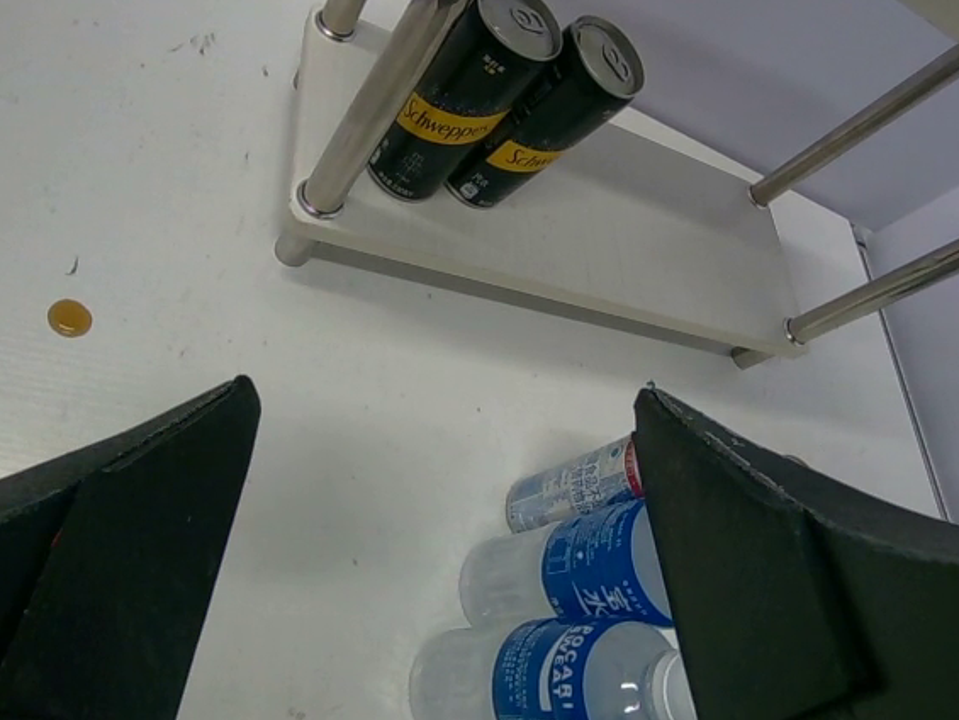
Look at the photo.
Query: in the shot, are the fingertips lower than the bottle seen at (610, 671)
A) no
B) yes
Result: A
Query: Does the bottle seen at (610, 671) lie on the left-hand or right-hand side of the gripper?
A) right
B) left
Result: A
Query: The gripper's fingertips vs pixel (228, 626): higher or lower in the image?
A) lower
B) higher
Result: B
